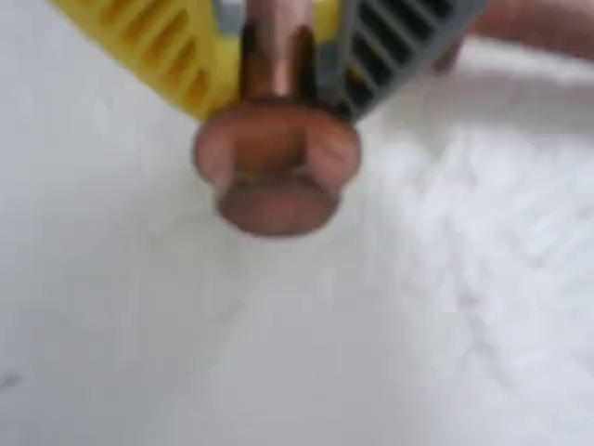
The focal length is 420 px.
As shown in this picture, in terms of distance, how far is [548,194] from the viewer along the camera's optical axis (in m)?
0.15

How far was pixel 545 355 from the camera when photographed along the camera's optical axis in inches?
6.28

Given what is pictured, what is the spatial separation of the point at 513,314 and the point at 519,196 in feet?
0.15

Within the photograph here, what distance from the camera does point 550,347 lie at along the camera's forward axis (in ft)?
0.52

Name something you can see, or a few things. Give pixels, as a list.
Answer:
- copper bolt (277, 167)

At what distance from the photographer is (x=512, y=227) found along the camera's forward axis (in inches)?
5.99

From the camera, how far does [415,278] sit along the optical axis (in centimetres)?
15.8

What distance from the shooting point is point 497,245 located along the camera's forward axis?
0.506 feet

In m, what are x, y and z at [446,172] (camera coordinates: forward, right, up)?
(0.149, 0.053, 0.018)

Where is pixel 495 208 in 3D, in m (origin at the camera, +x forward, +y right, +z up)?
(0.151, 0.071, 0.005)

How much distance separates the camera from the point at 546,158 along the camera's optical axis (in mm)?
145

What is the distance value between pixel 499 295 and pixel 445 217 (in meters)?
0.04

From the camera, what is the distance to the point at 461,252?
156 millimetres

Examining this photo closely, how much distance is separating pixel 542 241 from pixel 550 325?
0.108 ft
